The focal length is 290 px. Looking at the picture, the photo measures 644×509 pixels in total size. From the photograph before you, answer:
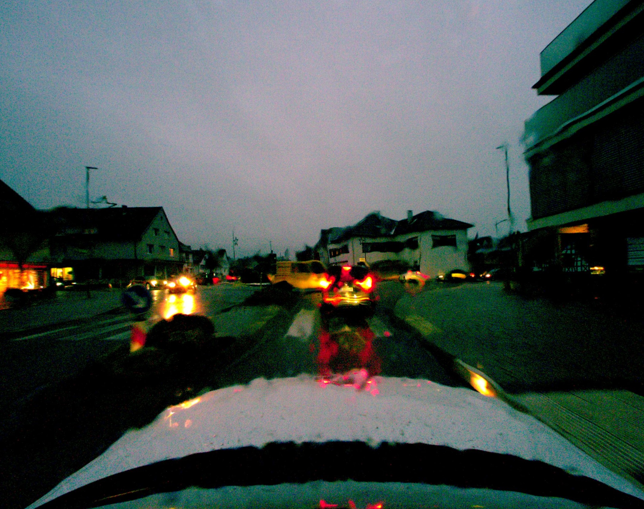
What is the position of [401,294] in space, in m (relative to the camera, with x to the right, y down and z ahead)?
(4.37, 2.19, 15.53)

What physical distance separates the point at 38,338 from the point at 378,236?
45.3 m

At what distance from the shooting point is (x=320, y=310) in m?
9.20

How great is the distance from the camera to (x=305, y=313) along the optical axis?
9.52 meters

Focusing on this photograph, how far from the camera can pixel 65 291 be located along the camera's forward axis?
32845 mm

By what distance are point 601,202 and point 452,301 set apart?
5772mm

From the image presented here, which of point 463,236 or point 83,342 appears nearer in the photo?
point 83,342

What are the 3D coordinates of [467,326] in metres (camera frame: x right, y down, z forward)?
(3.45, 1.66, 6.58)

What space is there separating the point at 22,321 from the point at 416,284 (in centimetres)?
2514

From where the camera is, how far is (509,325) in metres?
6.31

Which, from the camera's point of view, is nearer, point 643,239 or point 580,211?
point 643,239

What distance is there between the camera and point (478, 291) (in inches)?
568

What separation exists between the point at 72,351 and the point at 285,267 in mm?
12566

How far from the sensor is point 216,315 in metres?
9.81

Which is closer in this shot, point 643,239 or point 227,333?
point 227,333

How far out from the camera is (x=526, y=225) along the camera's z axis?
1269 centimetres

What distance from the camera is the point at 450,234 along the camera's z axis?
41.9 metres

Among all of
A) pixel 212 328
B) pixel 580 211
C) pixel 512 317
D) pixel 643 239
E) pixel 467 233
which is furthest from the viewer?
pixel 467 233

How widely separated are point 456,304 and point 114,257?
4778 cm

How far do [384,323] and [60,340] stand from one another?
7665 millimetres

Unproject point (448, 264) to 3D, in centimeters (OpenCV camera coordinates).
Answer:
(1855, 142, 4130)

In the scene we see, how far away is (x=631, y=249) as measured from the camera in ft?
29.3

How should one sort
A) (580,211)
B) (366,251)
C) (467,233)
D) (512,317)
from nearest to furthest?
(512,317) → (580,211) → (467,233) → (366,251)
